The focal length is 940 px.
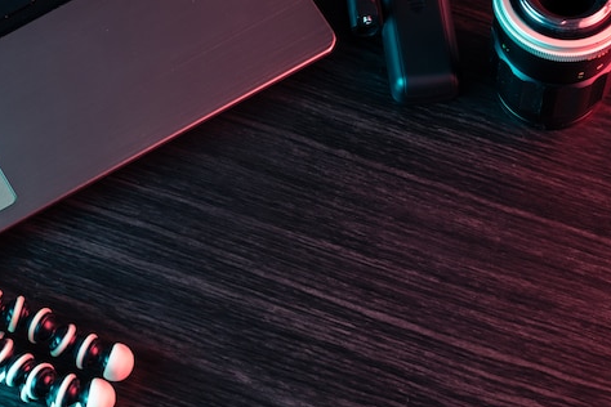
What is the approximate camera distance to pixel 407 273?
2.02 ft

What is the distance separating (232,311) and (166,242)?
66mm

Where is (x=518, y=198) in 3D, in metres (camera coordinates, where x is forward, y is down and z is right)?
(0.62, 0.00, 0.14)

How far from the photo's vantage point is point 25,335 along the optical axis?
628 millimetres

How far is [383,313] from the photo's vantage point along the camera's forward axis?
61 centimetres

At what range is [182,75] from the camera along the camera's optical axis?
65 centimetres

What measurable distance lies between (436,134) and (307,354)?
174mm

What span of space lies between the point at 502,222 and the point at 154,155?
24cm

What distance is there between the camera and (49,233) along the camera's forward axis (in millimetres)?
647

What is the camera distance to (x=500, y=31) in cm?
57

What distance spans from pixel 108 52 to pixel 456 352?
0.31m

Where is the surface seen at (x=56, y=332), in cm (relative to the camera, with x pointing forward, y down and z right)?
(61, 8, -16)

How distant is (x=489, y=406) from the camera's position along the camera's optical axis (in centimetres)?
58

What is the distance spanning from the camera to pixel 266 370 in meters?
0.61

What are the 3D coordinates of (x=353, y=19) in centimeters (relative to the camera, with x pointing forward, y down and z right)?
(64, -13, 3)

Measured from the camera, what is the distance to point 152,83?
25.5 inches

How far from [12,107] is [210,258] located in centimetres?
17

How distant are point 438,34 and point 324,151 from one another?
11 cm
